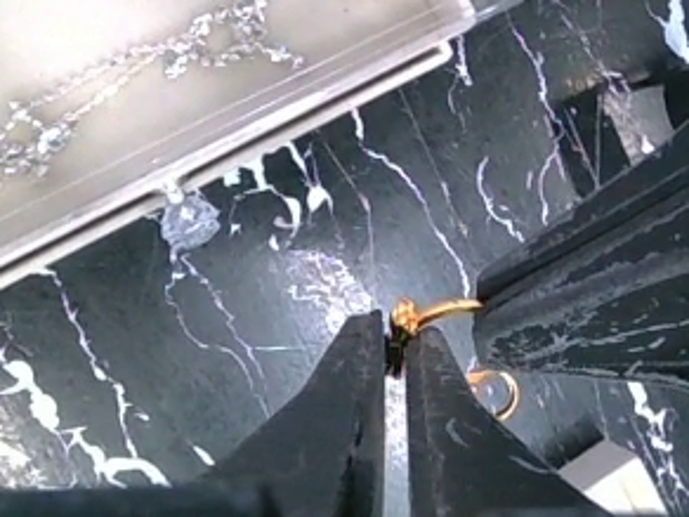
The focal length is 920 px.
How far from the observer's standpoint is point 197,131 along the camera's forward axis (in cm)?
30.6

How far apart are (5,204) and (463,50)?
185 millimetres

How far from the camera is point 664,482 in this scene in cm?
40.3

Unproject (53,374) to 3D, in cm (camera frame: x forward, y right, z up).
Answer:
(35.0, -10.7, -4.2)

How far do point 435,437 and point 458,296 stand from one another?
0.284 m

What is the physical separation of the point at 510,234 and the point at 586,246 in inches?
10.12

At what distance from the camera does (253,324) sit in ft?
1.191

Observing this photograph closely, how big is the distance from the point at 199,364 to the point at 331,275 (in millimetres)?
61

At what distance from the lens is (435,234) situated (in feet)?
1.229

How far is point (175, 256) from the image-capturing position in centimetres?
35.5

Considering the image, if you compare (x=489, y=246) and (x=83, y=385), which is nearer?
(x=83, y=385)

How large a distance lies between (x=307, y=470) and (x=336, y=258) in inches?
11.14

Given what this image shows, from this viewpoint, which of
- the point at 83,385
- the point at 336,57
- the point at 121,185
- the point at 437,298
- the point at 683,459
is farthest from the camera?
the point at 683,459

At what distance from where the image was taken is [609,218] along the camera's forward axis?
0.402 ft

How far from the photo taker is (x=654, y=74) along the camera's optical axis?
1.276 ft

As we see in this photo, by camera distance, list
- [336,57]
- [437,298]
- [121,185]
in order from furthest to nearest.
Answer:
[437,298]
[336,57]
[121,185]

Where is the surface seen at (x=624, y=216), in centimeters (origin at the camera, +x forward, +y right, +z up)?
(12.1, 3.8, 0.6)

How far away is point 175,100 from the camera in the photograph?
0.309 meters

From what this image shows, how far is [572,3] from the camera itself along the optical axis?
37.9 cm

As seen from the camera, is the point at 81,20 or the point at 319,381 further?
the point at 81,20

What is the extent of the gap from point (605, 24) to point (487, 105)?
65 millimetres

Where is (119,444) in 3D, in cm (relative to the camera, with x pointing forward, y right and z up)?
(35.6, -8.4, -7.0)

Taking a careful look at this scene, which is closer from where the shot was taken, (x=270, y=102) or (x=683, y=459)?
(x=270, y=102)
